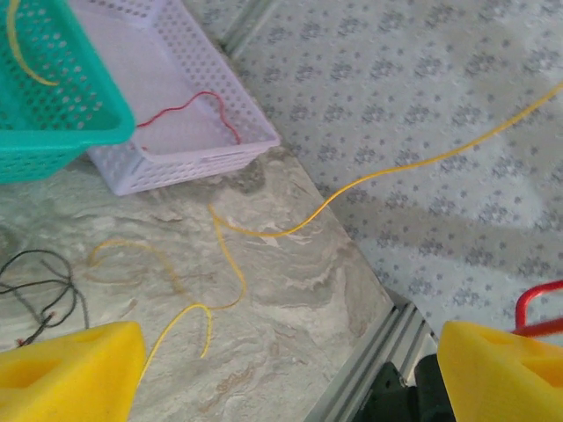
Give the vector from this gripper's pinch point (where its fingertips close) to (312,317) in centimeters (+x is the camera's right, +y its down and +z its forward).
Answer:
(3.6, 11.4, 39.0)

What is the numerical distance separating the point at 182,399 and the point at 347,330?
28.7cm

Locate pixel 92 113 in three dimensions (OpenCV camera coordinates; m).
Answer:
(-0.174, -0.088, 0.308)

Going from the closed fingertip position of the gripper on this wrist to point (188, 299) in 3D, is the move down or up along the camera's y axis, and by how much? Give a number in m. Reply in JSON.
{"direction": "down", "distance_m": 0.058}

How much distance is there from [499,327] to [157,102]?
717 millimetres

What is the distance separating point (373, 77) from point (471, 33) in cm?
18.1

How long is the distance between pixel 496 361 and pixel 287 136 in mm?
777

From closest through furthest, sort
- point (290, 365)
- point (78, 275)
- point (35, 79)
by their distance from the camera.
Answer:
point (78, 275)
point (35, 79)
point (290, 365)

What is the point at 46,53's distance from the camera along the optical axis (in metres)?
0.33

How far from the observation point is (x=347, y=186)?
2.427 ft

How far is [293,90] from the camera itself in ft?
2.59

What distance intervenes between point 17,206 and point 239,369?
26.0 centimetres

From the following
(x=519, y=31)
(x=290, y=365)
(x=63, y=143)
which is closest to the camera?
(x=63, y=143)

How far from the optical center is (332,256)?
0.61 meters

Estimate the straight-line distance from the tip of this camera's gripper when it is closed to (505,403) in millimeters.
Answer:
49

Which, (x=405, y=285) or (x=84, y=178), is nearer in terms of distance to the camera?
(x=84, y=178)

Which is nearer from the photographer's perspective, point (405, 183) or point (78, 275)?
point (78, 275)

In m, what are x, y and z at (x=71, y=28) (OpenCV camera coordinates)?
(-0.196, -0.168, 0.313)

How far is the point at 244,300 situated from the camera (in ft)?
1.37

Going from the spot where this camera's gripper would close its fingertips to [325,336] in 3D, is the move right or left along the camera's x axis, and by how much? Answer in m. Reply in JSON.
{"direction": "right", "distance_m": 0.053}

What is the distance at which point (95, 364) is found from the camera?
0.239ft

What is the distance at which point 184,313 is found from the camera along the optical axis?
352 mm

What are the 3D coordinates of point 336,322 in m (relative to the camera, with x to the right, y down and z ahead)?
(0.076, 0.165, 0.514)

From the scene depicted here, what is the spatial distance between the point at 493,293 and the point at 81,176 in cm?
69.3

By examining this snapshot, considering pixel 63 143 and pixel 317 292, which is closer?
pixel 63 143

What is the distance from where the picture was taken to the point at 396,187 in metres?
0.70

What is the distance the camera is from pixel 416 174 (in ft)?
2.23
